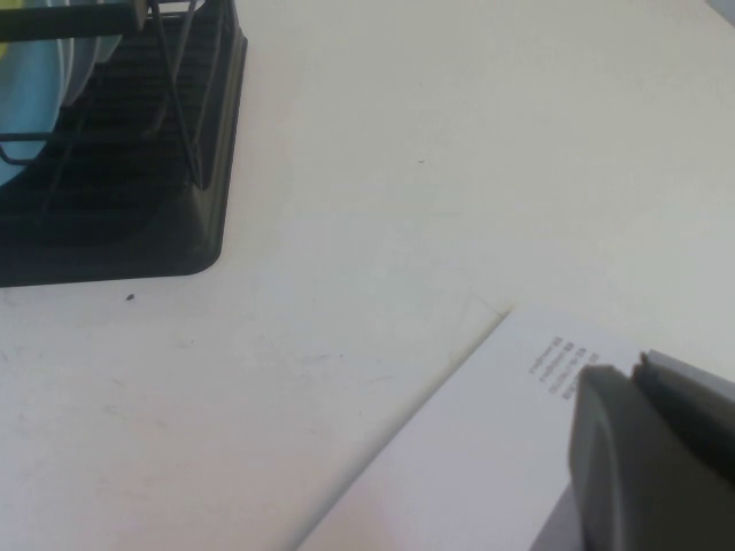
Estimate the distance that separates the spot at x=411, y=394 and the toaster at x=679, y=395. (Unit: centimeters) I don't see any toaster in this image.
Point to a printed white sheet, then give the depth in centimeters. x=493, y=459, 25.2 cm
